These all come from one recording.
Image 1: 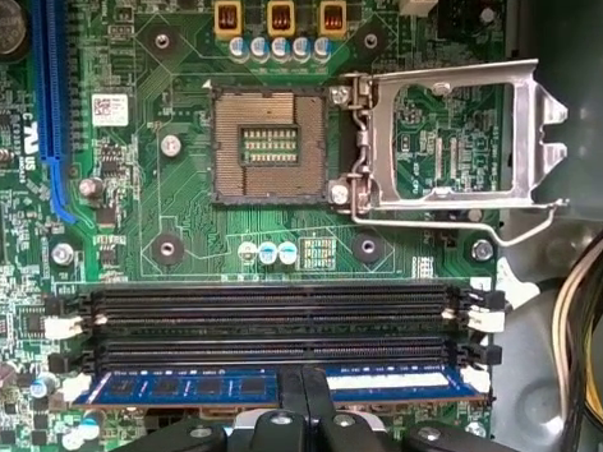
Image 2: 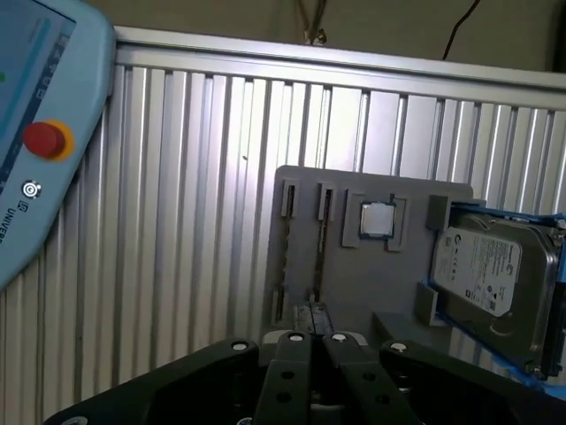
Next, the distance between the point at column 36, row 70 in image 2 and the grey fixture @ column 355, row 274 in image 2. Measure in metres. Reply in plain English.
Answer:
Straight-line distance, the point at column 36, row 70 in image 2 to the grey fixture @ column 355, row 274 in image 2: 0.359 meters.
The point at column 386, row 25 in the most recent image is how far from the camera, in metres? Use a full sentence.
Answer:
The distance between the camera and the point at column 386, row 25 in the most recent image comes out to 0.966 meters.
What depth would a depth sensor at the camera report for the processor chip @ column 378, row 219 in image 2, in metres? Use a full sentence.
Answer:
The camera sees the processor chip @ column 378, row 219 in image 2 at a depth of 0.349 meters.
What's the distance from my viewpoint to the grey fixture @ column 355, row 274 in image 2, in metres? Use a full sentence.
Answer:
The camera is separated from the grey fixture @ column 355, row 274 in image 2 by 0.366 meters.
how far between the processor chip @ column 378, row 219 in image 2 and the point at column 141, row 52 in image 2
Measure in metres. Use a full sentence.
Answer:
A straight line from the processor chip @ column 378, row 219 in image 2 to the point at column 141, row 52 in image 2 would be 0.287 meters long.
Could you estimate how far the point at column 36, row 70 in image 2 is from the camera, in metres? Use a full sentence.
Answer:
As far as I can tell, the point at column 36, row 70 in image 2 is 0.313 meters from the camera.
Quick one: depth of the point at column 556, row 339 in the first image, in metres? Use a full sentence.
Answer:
The point at column 556, row 339 in the first image appears at a camera distance of 0.206 meters.
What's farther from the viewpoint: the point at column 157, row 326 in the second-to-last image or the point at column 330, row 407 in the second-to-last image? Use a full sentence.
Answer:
Given the point at column 157, row 326 in the second-to-last image and the point at column 330, row 407 in the second-to-last image, the farther one from the lens is the point at column 157, row 326 in the second-to-last image.
